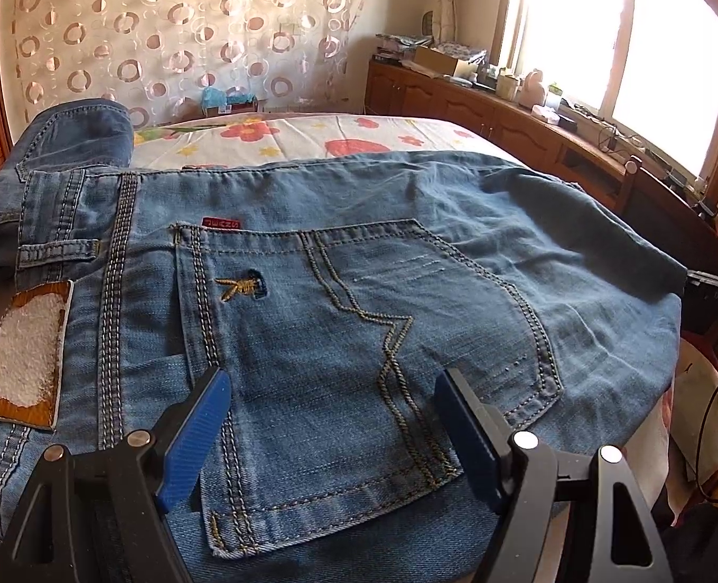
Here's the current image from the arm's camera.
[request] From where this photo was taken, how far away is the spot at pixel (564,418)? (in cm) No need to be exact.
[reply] 11
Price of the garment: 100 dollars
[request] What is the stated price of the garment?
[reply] 100 dollars.
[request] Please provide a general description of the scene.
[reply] A pair of blue denim garments lies across a bed covered with a floral sheet, and two gripper fingers with blue pads extend over it from the bottom of the view. Behind the bed is a curtain with a circular pattern. A long wooden cabinet holding various items stands beneath a bright window on the right.
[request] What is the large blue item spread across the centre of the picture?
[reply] A pair of denim jeans.
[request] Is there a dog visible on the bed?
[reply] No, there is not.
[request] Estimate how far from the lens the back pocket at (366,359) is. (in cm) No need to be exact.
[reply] 12
